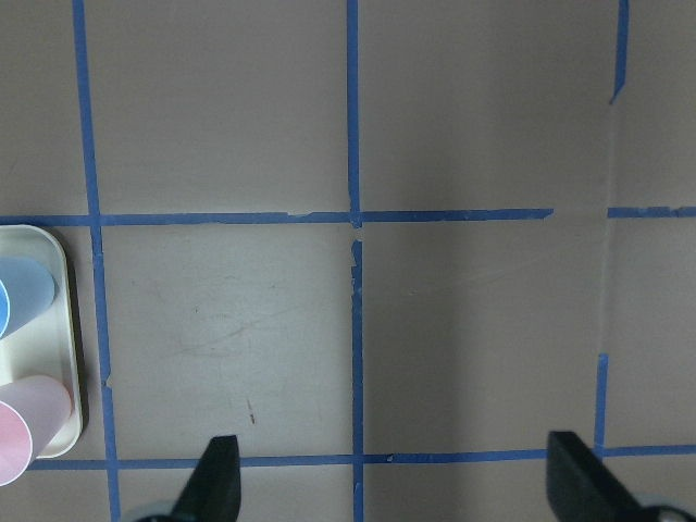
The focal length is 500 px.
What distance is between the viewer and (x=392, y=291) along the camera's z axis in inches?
19.05

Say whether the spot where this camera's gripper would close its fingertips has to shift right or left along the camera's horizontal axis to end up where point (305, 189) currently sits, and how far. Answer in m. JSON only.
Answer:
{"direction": "left", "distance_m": 0.057}

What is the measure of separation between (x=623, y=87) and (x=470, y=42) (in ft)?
0.49

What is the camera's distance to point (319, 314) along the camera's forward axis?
19.11 inches

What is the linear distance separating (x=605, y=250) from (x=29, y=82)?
557 mm

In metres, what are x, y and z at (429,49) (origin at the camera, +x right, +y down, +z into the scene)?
(0.069, -0.192, 0.457)

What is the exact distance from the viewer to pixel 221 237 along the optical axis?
474 millimetres

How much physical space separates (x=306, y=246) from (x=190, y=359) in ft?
0.52

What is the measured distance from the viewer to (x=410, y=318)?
487mm

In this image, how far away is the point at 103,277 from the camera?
47.7cm

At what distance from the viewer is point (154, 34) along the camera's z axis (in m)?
0.45

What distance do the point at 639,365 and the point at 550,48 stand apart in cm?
31.8

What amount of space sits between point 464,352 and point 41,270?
0.41 meters

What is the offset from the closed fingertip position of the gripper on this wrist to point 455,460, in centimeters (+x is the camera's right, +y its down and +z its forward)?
(9.1, 14.3, 34.6)

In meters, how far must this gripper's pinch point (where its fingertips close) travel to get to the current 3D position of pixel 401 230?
0.33

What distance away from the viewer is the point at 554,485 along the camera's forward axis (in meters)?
0.14

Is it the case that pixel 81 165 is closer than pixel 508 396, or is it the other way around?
pixel 81 165

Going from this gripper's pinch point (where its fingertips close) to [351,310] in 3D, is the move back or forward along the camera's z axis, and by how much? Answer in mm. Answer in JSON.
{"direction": "forward", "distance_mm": 325}

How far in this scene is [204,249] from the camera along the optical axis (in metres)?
0.47

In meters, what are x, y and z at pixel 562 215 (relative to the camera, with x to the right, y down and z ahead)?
(0.199, -0.042, 0.477)

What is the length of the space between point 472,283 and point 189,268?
270 millimetres

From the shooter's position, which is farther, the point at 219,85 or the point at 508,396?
the point at 508,396

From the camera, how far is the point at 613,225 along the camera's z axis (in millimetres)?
480

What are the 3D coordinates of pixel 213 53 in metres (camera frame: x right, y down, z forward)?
(-0.126, -0.186, 0.453)

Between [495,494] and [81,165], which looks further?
[495,494]
